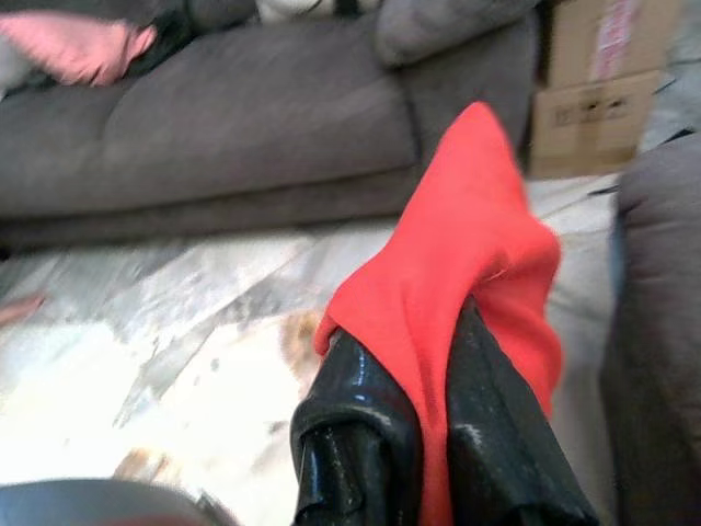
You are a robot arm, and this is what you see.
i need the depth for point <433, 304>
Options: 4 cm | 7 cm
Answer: 7 cm
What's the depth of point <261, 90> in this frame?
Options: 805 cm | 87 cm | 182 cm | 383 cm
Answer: 87 cm
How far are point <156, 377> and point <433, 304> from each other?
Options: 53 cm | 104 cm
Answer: 104 cm
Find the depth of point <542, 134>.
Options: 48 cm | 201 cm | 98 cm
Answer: 98 cm
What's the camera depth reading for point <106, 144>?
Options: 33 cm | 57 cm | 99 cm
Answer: 99 cm
